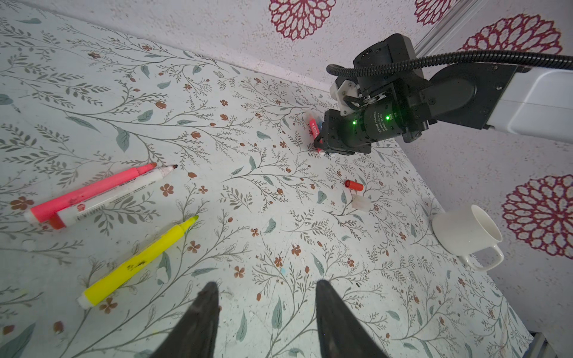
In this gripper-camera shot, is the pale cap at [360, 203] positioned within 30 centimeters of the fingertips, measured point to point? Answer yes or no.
No.
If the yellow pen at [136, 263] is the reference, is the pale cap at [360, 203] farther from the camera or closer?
farther
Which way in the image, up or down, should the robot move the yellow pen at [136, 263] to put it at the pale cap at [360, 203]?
up
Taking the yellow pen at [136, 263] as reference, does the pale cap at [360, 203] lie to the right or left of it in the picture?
right
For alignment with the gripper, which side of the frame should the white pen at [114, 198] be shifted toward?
right
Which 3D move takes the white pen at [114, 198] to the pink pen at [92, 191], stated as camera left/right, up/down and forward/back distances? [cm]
1.7 to the left, then 0.8 up, then 0.8 back
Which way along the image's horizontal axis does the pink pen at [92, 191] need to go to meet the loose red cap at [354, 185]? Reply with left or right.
right
